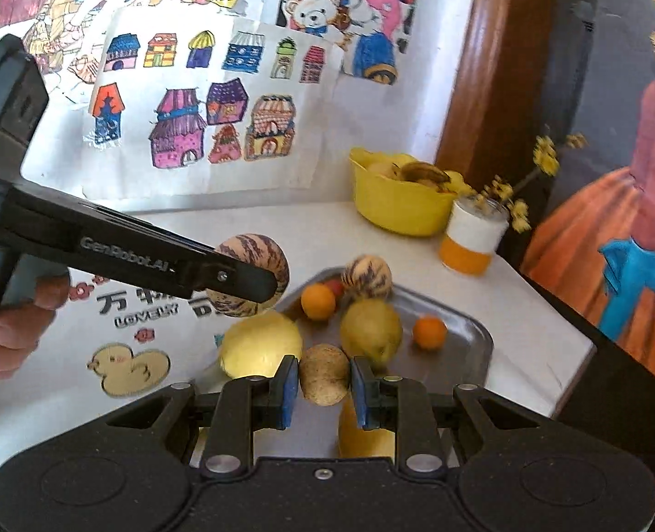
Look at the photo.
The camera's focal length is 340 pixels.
The picture puts point (438, 266) at a depth of 48.1 cm.
The straight-line distance between point (376, 192) and point (438, 266) is 14.1 cm.
The distance from the camera to point (168, 24) is 31.4 cm.
Point (168, 24) and point (491, 357) sit about 52.7 cm from each other.
For point (376, 192) versus point (491, 357), closer to the camera is point (491, 357).
